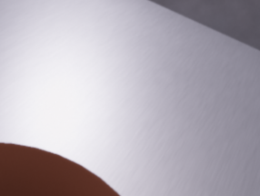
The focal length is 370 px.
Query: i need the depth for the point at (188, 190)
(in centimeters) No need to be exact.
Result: 23 cm
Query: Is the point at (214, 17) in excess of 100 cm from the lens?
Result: no
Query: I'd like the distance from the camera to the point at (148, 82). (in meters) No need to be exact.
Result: 0.30 m
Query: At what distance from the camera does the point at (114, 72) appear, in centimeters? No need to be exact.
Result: 30 cm
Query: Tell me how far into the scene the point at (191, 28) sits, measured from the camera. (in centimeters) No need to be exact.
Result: 40 cm
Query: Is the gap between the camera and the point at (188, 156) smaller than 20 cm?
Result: no
